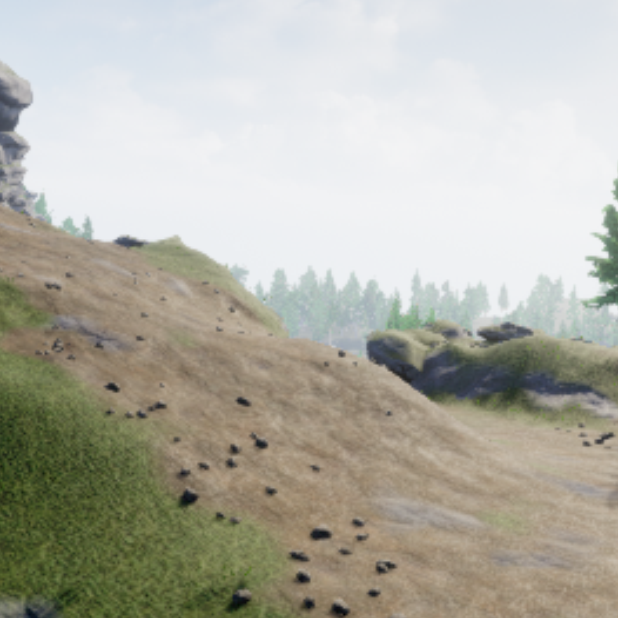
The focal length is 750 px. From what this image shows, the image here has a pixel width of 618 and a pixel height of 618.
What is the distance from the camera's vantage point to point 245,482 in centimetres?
1459

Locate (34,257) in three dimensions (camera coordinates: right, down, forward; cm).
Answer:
(-952, -187, 2561)

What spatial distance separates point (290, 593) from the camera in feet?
37.1

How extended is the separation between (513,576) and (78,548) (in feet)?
22.2

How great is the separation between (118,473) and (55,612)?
3302 mm

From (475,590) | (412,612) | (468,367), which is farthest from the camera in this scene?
(468,367)

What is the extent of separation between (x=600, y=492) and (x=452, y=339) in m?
30.3

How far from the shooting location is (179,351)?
19974mm

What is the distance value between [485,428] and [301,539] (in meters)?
15.8

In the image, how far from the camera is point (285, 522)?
44.8 ft

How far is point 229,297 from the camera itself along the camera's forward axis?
28.6 meters

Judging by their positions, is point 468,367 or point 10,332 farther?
point 468,367

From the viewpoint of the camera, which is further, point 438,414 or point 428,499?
point 438,414

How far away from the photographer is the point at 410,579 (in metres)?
12.0

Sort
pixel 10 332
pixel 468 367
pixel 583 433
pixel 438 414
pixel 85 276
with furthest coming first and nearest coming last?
pixel 468 367, pixel 583 433, pixel 85 276, pixel 438 414, pixel 10 332

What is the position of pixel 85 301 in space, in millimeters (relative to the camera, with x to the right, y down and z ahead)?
(-6510, -290, 21742)

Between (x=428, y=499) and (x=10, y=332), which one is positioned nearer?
(x=428, y=499)

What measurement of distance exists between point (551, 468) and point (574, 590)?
760 cm

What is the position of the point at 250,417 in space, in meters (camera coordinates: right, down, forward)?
(-1.36, 2.34, 17.37)

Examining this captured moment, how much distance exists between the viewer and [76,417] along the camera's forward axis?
49.5 feet

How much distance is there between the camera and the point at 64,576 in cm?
1137

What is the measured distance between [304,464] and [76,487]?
4.75 m

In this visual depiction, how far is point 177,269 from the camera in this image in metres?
29.8
